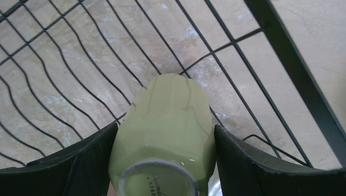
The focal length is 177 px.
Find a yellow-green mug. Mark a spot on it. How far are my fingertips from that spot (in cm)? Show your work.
Where the fingertips would meet: pixel (166, 127), depth ≈ 14.8 cm
Yellow-green mug: pixel (168, 122), depth ≈ 11.5 cm
Forward = object depth - fingertip depth = 11.5 - 14.8 = -3.3 cm
Right of the fingertips ≈ 0.2 cm
Down from the fingertips ≈ -0.9 cm
Straight-line distance = √(forward² + right² + down²) = √((-3.3)² + 0.2² + (-0.9)²) = 3.4 cm
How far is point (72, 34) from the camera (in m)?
0.224
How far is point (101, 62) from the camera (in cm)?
23.0
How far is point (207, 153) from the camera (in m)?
0.114
